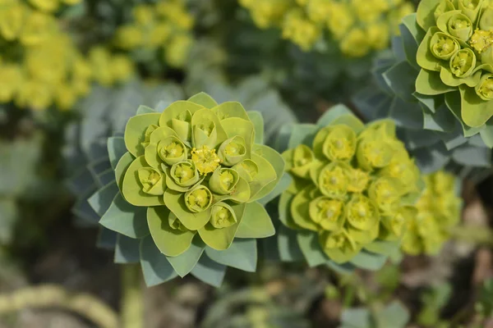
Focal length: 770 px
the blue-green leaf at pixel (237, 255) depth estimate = 13.0 inches
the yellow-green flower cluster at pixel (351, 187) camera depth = 13.3 inches
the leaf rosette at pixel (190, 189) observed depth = 12.0 inches
